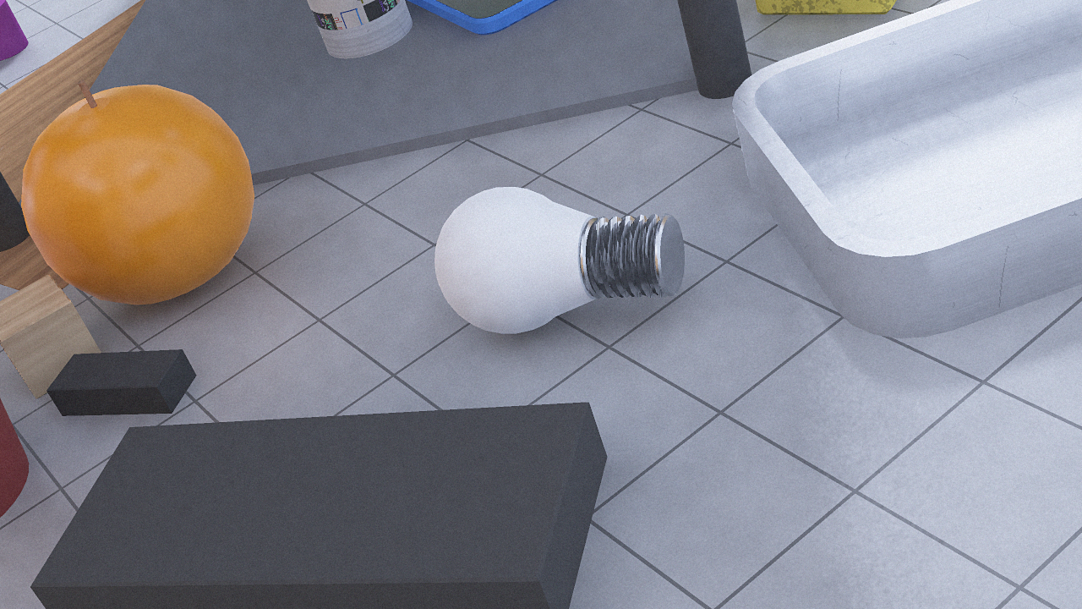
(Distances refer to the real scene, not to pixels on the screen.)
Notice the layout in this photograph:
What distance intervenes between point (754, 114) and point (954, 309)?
0.106 m

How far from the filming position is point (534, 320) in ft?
1.457

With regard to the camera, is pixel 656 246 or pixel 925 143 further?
pixel 925 143

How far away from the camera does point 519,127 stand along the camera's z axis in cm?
57.0

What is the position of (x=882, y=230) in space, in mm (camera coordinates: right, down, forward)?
(108, -23, 448)

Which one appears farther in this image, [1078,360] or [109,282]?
[109,282]

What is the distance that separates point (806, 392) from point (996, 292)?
61 millimetres

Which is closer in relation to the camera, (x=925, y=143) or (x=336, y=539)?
(x=336, y=539)

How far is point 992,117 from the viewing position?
0.481 metres

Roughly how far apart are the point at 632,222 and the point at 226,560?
15.7 centimetres

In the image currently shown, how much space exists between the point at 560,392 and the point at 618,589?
0.277 feet

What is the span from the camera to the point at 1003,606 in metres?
0.328

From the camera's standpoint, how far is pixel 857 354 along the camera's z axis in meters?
0.410

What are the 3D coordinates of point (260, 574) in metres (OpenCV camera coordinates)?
(-0.073, 0.071, 0.371)

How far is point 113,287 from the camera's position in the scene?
506 millimetres

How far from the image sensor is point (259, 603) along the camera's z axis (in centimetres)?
37.5

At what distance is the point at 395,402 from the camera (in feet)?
1.481
